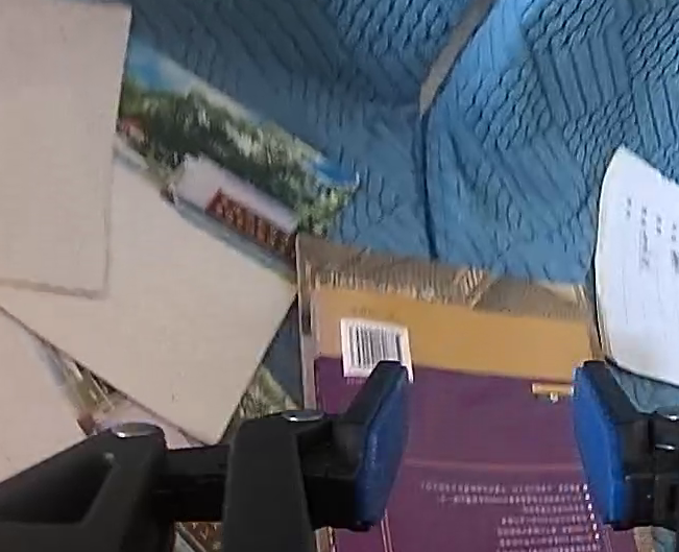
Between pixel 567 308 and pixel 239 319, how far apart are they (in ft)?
0.621

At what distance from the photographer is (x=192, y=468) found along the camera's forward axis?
0.099 metres

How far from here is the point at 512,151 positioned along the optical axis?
1.678ft

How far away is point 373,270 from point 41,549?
1.135 feet

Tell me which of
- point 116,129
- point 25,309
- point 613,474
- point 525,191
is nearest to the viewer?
point 613,474

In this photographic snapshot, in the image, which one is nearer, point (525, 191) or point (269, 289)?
point (269, 289)

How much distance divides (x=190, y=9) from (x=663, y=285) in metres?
0.352

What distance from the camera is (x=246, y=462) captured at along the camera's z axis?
0.309 ft

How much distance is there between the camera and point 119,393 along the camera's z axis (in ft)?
1.079

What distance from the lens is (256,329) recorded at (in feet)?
1.222

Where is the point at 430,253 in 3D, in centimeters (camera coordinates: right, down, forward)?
(5.0, -1.3, 44.6)

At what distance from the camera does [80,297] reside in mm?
347

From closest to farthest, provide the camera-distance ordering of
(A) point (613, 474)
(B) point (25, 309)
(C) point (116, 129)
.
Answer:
(A) point (613, 474) → (B) point (25, 309) → (C) point (116, 129)

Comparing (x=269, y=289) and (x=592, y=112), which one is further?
(x=592, y=112)

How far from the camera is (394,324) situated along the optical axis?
1.301ft

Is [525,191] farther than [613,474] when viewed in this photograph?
Yes

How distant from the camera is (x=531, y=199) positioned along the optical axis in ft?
1.629

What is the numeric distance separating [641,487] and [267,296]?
295 millimetres

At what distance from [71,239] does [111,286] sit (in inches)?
1.18

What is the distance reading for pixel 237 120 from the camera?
444mm

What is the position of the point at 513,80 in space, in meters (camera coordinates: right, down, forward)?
(0.109, -0.124, 0.490)

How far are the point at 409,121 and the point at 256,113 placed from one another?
0.101 m

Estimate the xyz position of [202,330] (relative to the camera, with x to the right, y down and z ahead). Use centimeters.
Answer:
(-6.3, 2.5, 36.2)
